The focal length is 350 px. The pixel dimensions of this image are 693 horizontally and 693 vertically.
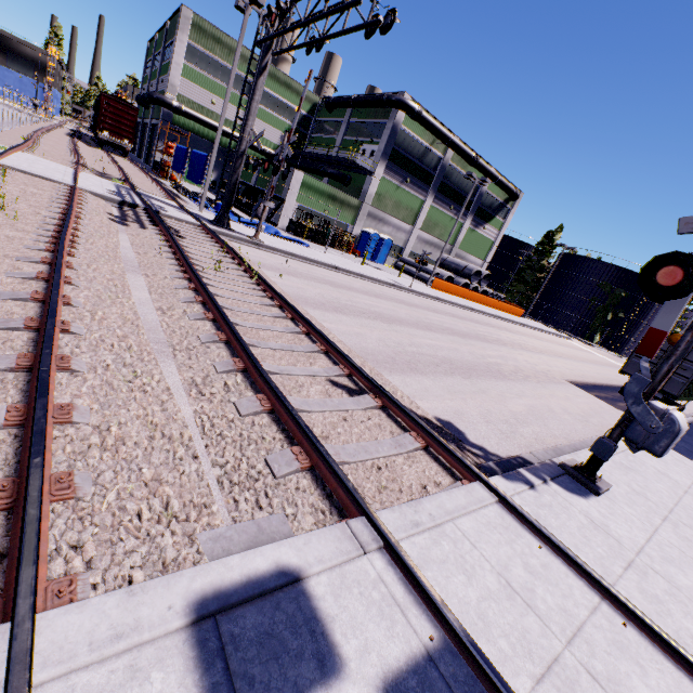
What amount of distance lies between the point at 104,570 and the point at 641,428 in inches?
266

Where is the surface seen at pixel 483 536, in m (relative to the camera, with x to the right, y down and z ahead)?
(1.45, 2.01, 3.67)

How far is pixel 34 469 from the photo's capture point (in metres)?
2.40

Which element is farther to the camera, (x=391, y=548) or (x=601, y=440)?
(x=601, y=440)

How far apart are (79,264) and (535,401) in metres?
12.0

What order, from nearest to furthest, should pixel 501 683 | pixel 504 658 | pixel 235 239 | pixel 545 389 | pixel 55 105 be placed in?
pixel 501 683, pixel 504 658, pixel 545 389, pixel 235 239, pixel 55 105

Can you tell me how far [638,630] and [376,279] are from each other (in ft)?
67.1

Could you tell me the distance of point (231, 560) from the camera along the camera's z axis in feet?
7.92

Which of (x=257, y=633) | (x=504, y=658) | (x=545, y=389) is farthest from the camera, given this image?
(x=545, y=389)

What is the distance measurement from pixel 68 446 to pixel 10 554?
1.01 metres

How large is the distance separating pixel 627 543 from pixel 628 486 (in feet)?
7.70

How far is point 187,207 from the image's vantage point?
19.1 meters

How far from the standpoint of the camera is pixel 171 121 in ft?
119

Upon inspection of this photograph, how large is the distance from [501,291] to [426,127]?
42.4m

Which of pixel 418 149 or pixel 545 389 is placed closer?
pixel 545 389

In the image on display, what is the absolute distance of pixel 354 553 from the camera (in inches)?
112

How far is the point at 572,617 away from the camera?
3127 mm

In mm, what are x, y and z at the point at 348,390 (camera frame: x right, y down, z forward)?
(28, 766, 6051)

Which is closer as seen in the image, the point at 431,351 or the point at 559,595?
the point at 559,595

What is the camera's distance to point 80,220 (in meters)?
9.29

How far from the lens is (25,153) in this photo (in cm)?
1504

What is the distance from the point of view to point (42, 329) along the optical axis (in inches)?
164

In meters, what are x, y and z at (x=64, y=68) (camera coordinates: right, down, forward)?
(-63.40, -62.42, 77.88)
